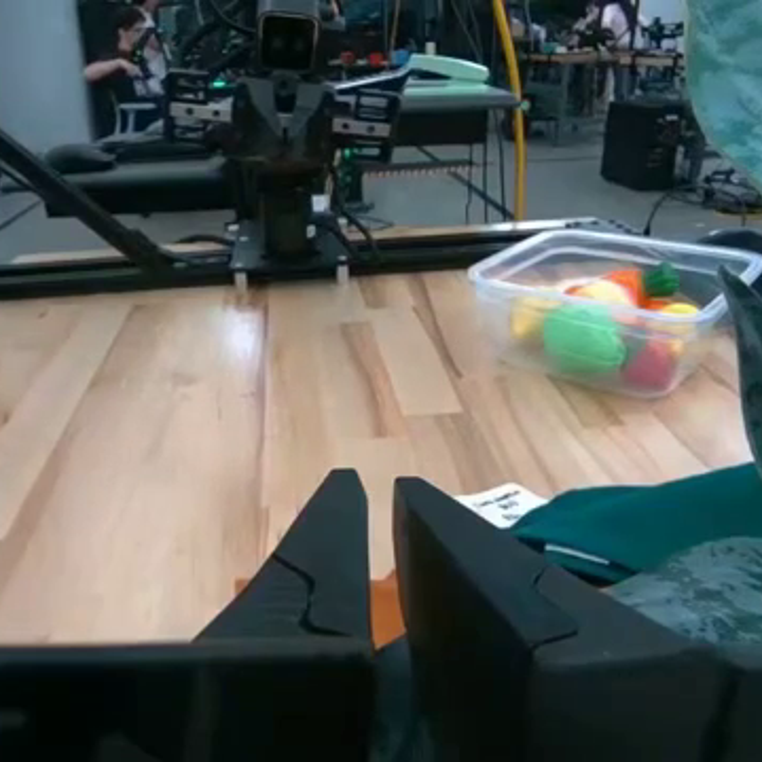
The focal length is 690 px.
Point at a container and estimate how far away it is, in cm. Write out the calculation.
Location: (619, 348)
Endpoints: (476, 295), (715, 326)
Span in the image = √((715 − 476)² + (326 − 295)²) = 241 px
Actual span ≈ 15.4 cm
Depth = focal length × actual span ÷ span in the image = 690 × 15.4 ÷ 241 = 44.1 cm
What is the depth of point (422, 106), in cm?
96.7
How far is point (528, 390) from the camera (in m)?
0.484
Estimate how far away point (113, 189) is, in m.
1.044
